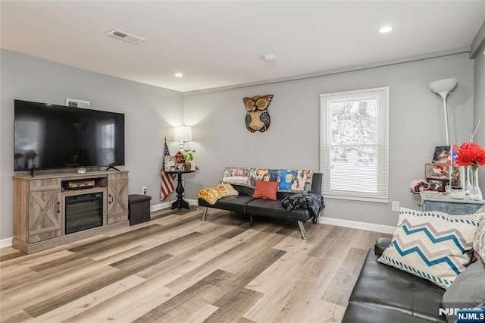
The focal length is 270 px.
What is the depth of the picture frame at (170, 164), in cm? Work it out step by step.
Edge pixels: (169, 155), (169, 171)
Physical size ≈ 31.5 cm
Size in pixels = 171 - 155 = 16 px
Distance = focal length × physical size / size in pixels = 270 × 31.5 / 16 = 531.6 cm
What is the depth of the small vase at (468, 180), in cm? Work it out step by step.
Edge pixels: (468, 166), (468, 195)
Physical size ≈ 27.2 cm
Size in pixels = 195 - 166 = 29 px
Distance = focal length × physical size / size in pixels = 270 × 27.2 / 29 = 253.2 cm
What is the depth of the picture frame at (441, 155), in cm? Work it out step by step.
Edge pixels: (433, 154), (450, 154)
Physical size ≈ 21.4 cm
Size in pixels = 450 - 433 = 17 px
Distance = focal length × physical size / size in pixels = 270 × 21.4 / 17 = 339.9 cm
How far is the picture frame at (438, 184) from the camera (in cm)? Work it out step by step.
Edge pixels: (426, 181), (449, 182)
Physical size ≈ 27.0 cm
Size in pixels = √((449 - 426)² + (182 - 181)²) = 23 px
Distance = focal length × physical size / size in pixels = 270 × 27.0 / 23 = 317.0 cm
